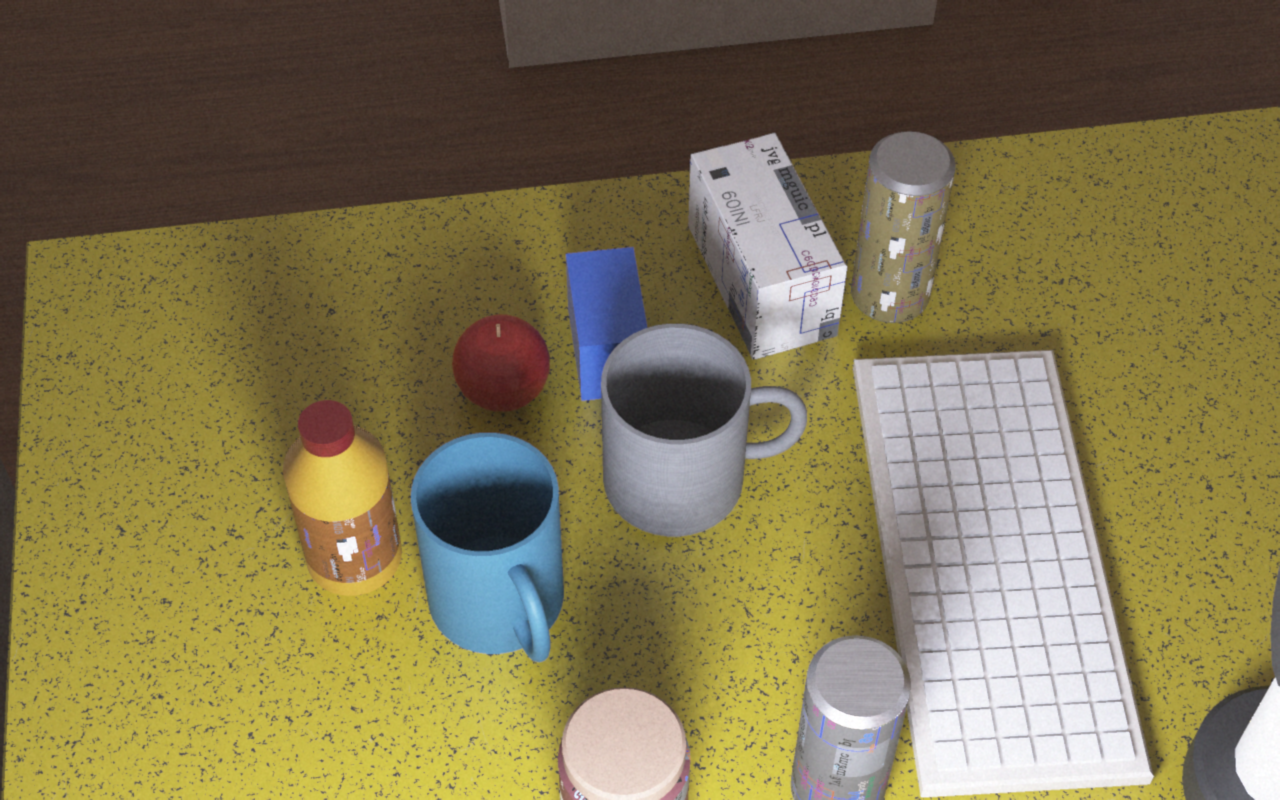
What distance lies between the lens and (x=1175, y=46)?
8.607ft

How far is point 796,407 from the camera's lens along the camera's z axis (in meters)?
1.17

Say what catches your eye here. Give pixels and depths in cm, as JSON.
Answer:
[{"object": "box", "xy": [765, 245], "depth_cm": 124.1}, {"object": "mug", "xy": [490, 514], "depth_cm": 117.3}]

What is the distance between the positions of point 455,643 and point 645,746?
0.20 meters

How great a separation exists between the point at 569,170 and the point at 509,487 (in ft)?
4.54

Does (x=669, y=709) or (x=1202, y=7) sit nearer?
(x=669, y=709)

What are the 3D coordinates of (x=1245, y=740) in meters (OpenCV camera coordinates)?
(0.328, 0.185, 1.058)

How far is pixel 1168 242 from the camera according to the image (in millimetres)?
1339

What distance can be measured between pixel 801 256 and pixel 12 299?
1.42 meters

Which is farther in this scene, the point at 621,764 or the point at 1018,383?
the point at 1018,383

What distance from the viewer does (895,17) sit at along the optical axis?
2.62m

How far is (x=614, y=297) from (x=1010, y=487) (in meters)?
0.27

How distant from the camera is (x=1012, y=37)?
2632 mm

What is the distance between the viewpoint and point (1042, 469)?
1208mm

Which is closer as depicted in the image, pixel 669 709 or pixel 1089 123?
pixel 669 709

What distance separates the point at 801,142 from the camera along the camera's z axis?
251.7 cm

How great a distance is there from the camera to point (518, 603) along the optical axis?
1.11 meters

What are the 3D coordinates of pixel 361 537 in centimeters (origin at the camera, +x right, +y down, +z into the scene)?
(-16.1, 7.9, 112.6)
